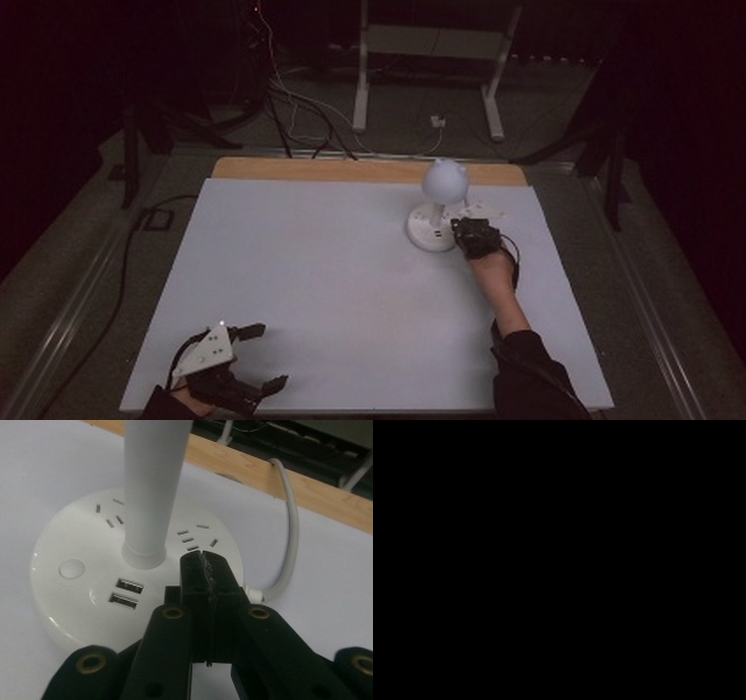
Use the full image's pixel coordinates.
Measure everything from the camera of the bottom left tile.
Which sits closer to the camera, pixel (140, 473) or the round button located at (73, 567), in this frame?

Pixel (140, 473), I think.

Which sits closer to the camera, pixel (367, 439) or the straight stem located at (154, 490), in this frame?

The straight stem located at (154, 490), I think.

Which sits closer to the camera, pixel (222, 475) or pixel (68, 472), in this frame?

Pixel (68, 472), I think.

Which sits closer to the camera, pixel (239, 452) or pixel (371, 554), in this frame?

Pixel (371, 554), I think.

